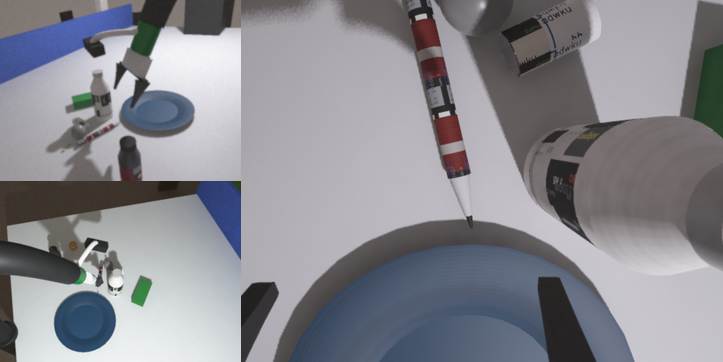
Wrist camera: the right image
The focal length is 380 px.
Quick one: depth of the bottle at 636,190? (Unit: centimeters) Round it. 11
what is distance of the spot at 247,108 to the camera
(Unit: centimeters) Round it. 21
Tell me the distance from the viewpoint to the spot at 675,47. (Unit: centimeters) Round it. 23
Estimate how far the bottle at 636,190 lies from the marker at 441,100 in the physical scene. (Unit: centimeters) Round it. 13
